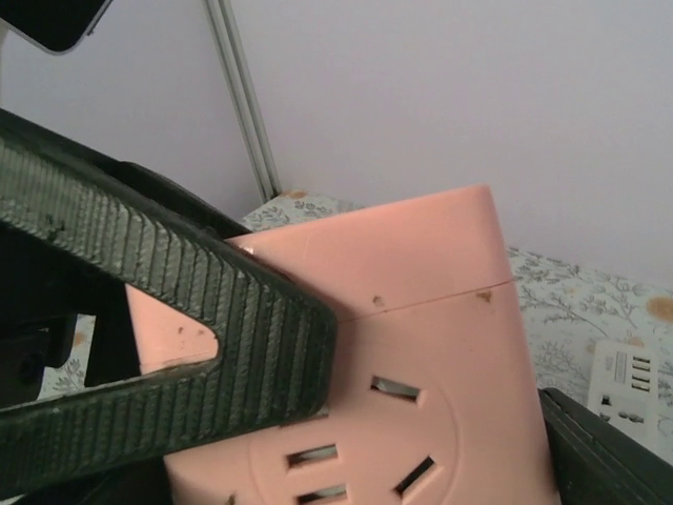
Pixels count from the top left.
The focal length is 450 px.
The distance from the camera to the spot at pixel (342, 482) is 2.7 inches.
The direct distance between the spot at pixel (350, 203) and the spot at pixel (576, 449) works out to 27.1 inches.
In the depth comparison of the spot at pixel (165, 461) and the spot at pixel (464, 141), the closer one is the spot at pixel (165, 461).
